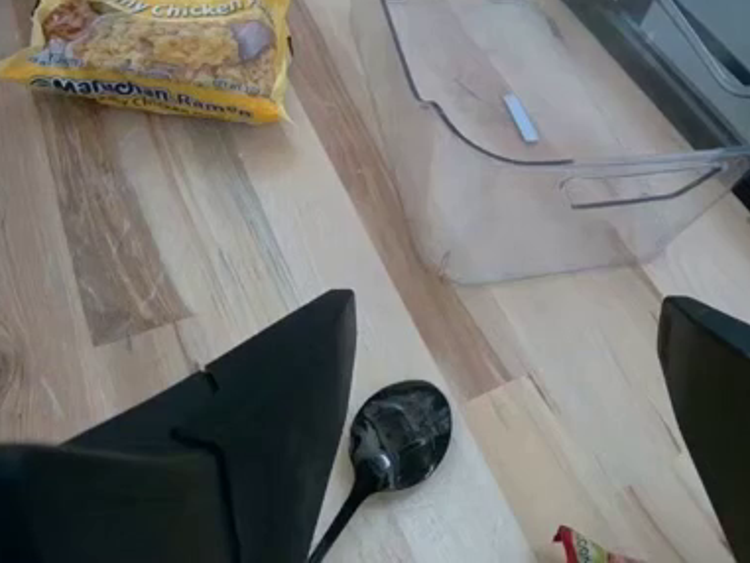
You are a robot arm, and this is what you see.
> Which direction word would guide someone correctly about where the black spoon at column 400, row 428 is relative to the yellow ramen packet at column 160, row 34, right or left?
right
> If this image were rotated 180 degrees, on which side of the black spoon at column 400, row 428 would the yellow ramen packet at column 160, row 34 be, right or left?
right
